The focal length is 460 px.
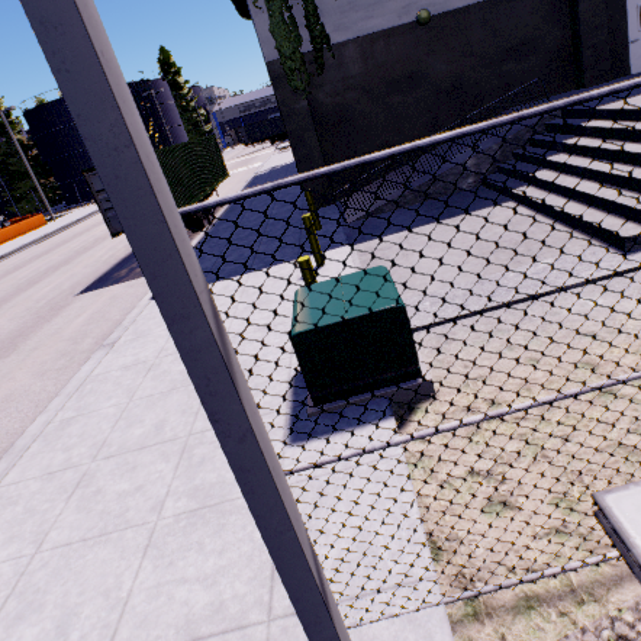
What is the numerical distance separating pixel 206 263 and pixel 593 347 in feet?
34.7

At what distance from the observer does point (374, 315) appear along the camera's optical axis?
510 centimetres

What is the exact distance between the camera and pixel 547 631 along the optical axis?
3.11m

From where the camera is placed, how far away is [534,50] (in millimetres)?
14174

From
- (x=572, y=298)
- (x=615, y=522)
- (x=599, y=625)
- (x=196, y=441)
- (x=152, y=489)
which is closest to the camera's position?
(x=615, y=522)

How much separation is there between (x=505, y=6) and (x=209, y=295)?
54.4ft

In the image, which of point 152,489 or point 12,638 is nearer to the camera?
point 12,638

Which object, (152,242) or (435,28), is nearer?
(152,242)

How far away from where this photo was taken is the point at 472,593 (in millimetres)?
3298

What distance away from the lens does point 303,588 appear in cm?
275

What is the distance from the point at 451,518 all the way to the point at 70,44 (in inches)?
160

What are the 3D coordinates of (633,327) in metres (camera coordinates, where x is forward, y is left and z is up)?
(5.42, -3.78, -0.06)

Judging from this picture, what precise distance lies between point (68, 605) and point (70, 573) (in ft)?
1.19

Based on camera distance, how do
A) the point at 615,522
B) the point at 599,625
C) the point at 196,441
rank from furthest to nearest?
the point at 196,441
the point at 599,625
the point at 615,522

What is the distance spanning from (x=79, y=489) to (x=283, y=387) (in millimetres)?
2554

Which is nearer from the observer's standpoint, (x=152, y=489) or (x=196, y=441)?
(x=152, y=489)

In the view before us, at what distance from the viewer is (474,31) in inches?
549

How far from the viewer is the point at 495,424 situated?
15.7 feet

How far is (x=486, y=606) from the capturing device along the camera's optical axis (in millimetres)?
3353

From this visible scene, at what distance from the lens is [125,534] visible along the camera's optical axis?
486 cm

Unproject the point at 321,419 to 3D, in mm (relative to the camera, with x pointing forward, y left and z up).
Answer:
(5474, -30, -1099)

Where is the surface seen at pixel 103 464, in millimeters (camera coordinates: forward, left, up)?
(6023, 2595, -1695)

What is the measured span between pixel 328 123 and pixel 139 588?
560 inches
